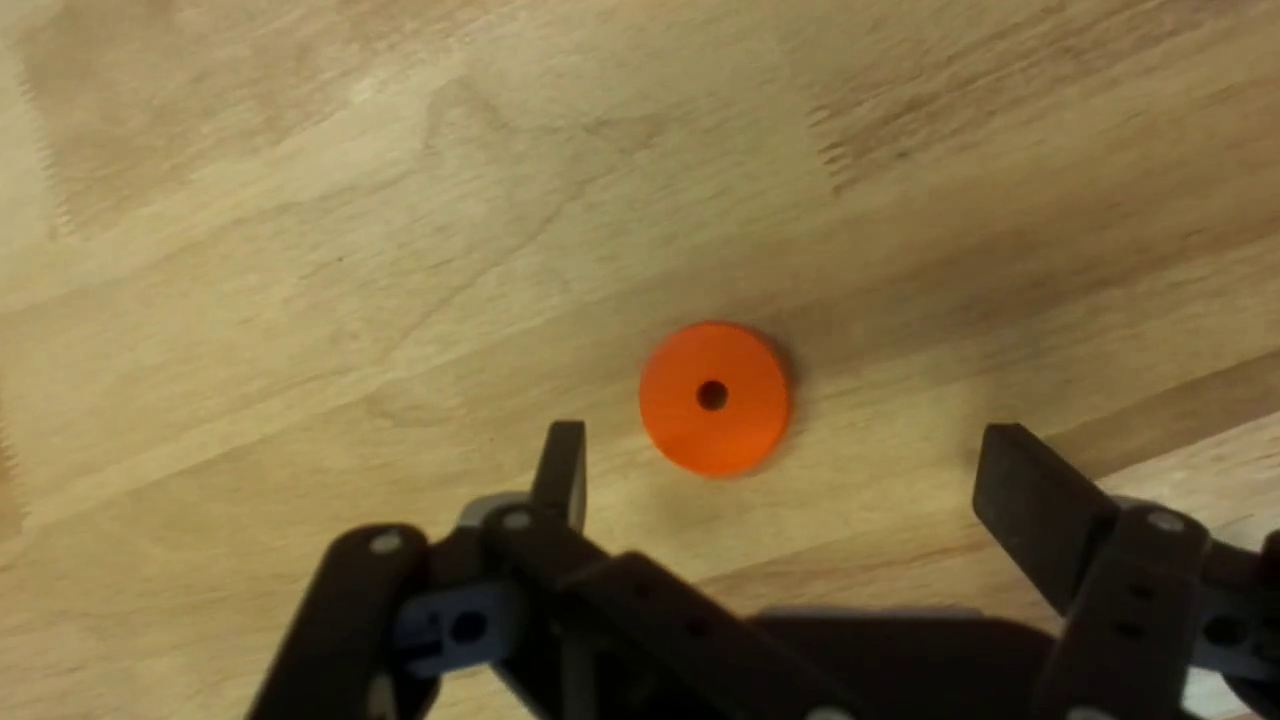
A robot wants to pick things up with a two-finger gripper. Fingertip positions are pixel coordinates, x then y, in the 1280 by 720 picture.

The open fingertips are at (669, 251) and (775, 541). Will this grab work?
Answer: Yes

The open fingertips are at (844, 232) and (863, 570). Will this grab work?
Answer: No

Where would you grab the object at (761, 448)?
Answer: [[662, 292], [771, 504]]

